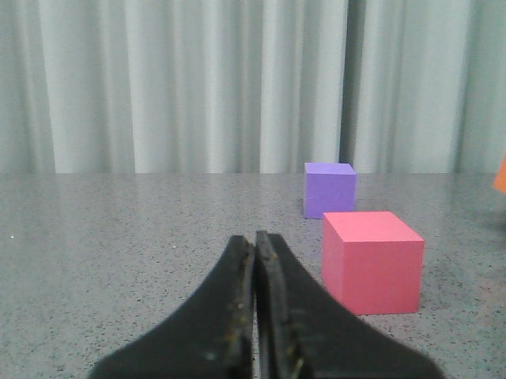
[request] Down or up: in the picture, where is the red-pink cube at (371,252) compared with the purple cube at (330,181)?
[reply] down
[request] If the purple cube at (330,181) is the reference, is the red-pink cube at (371,252) closer to the camera or farther away?
[reply] closer
[request] Suppose the fingers open to 20cm. Is the red-pink cube at (371,252) narrow enough to slip between them? Write 1 for yes and 0 for no.
[reply] 1
